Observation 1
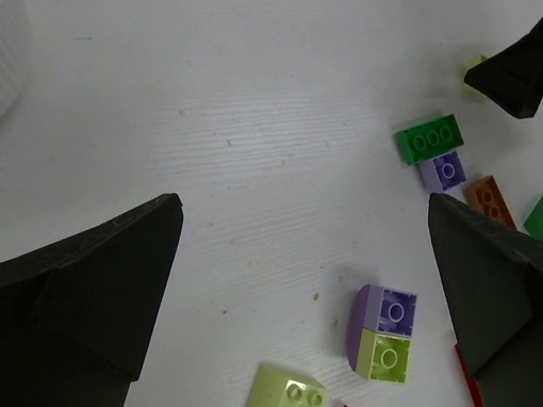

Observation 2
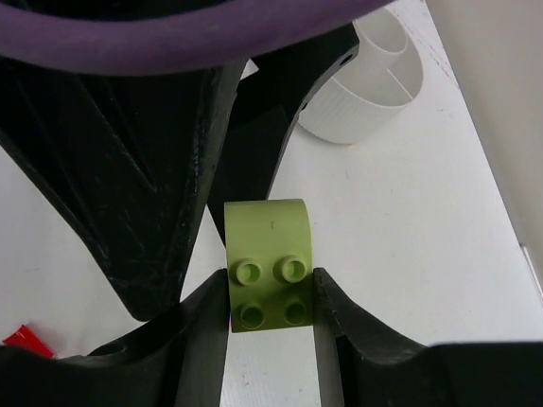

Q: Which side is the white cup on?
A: right
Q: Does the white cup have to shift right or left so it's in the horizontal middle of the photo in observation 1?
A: right
